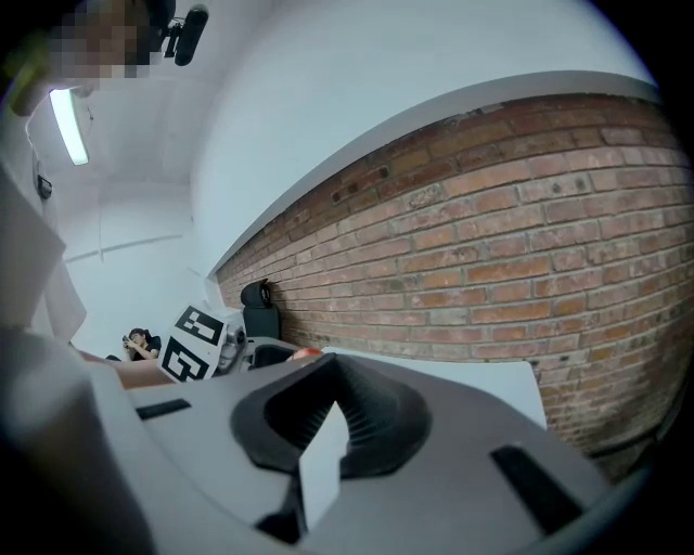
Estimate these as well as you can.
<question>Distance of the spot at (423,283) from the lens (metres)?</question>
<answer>0.449 metres</answer>
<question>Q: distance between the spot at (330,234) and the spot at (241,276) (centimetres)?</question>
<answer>106.6 centimetres</answer>
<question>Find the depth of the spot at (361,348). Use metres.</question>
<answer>0.634 metres</answer>
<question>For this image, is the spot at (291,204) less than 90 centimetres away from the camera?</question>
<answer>Yes</answer>
